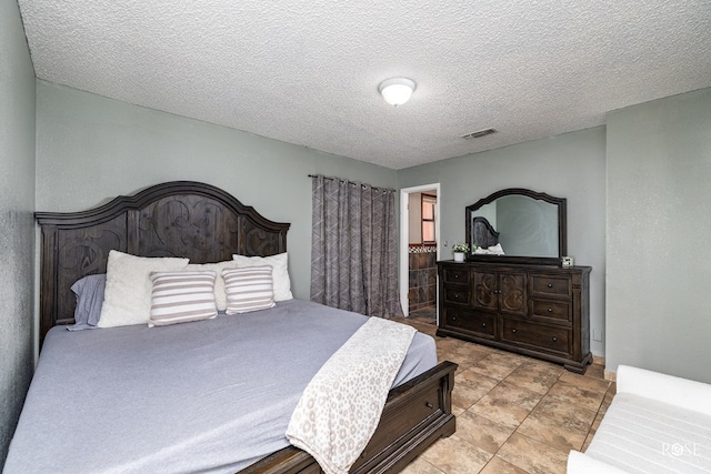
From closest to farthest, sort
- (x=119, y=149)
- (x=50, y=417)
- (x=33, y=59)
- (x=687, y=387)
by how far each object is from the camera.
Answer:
(x=50, y=417)
(x=687, y=387)
(x=33, y=59)
(x=119, y=149)

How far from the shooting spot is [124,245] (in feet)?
8.33

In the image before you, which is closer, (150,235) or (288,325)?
(288,325)

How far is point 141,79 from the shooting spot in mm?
2258

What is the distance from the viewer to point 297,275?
3.77 meters

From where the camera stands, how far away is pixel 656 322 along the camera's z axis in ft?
8.35

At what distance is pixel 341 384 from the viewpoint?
1.34 metres

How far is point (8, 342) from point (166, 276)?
94 cm

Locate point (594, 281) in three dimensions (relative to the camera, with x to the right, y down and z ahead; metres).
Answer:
(2.48, 0.46, 3.23)

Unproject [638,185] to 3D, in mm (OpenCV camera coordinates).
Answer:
(2391, -432, 2629)

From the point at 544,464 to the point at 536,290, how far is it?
1854 millimetres

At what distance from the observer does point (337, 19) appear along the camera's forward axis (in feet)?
5.33

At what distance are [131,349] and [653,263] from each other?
378 centimetres

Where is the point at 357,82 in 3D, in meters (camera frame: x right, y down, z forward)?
(0.01, -1.13, 2.28)

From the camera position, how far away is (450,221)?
4402 mm

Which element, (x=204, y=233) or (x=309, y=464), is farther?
(x=204, y=233)

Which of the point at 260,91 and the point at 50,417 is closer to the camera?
the point at 50,417

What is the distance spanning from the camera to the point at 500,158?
3895 millimetres

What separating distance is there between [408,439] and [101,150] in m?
3.07

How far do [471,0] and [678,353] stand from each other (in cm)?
301

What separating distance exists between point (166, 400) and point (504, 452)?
1.85 metres

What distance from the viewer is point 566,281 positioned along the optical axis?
3037mm

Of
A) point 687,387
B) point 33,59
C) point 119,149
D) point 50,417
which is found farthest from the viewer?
point 119,149
